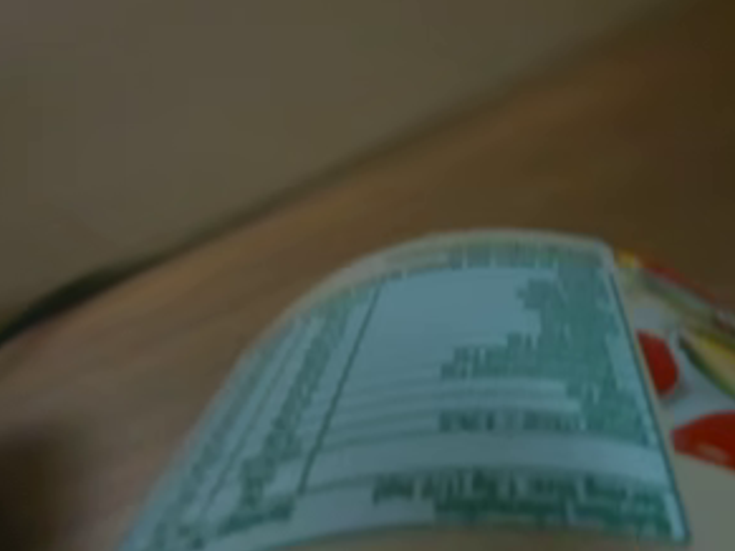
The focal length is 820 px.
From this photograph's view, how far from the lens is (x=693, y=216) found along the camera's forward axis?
326mm

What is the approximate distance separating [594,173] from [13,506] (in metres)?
0.289

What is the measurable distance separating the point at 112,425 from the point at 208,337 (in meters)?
0.056

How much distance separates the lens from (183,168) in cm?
34.7

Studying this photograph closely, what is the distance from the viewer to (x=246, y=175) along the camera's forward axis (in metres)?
0.367

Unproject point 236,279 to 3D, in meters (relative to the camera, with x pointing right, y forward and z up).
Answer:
(-0.057, 0.384, -0.002)

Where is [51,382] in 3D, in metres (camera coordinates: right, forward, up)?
(-0.139, 0.393, -0.049)

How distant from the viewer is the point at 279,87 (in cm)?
32.6

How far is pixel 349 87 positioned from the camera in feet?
1.114

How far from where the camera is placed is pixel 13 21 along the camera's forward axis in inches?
10.39

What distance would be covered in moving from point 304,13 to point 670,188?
163 millimetres

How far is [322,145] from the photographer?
0.367m

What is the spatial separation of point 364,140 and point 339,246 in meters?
0.049

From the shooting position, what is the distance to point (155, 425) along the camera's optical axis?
369mm

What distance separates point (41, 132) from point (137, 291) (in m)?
0.107

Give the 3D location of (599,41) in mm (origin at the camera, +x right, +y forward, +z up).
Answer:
(107, 368, 107)

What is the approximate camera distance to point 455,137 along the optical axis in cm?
37.5

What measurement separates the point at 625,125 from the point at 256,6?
0.537 ft
